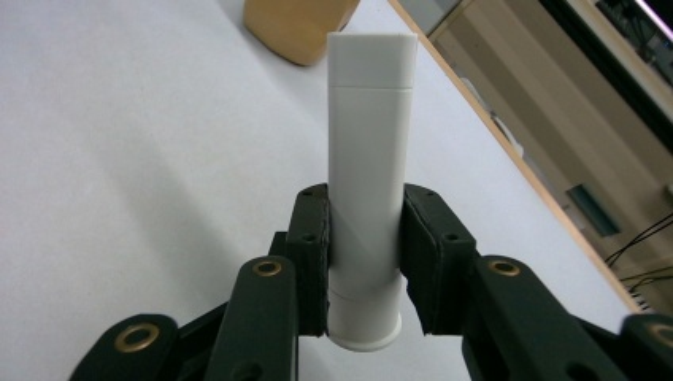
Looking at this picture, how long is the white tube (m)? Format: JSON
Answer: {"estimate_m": 0.080}
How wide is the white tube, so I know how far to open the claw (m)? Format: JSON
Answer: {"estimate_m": 0.018}
